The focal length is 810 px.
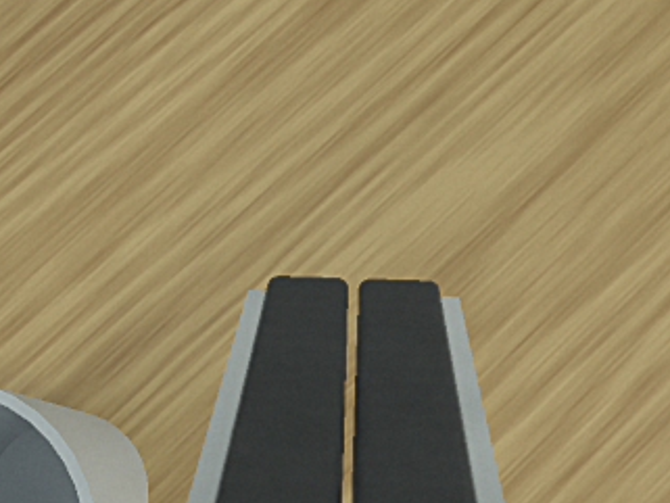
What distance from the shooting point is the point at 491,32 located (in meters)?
0.302

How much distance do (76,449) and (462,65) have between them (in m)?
0.189

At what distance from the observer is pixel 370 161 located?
0.975 ft

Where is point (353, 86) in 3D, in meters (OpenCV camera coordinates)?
(0.007, -0.061, 0.302)

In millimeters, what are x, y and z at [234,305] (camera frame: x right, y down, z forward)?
(-36, 19, 292)

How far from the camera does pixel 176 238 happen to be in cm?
29.7

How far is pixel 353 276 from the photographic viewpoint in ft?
0.956

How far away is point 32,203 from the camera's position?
30.2 centimetres

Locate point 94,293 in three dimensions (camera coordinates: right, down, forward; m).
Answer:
(-0.087, 0.015, 0.296)

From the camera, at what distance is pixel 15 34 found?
312 millimetres

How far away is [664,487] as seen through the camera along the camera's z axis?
0.275m

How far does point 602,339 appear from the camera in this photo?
283 mm

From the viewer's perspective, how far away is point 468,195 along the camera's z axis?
293mm
